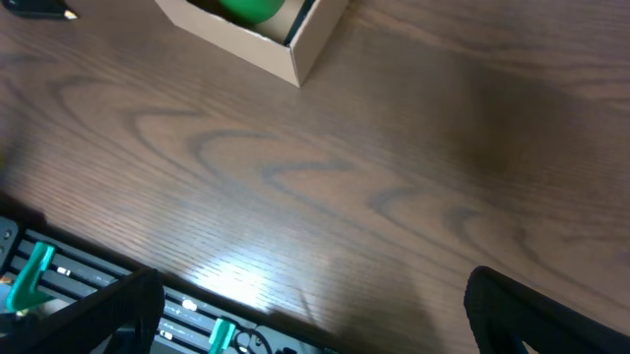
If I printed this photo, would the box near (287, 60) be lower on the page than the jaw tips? no
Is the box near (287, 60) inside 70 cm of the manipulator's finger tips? yes
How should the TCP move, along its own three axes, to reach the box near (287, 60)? left by 2.8 cm, up by 4.2 cm and forward by 28.7 cm
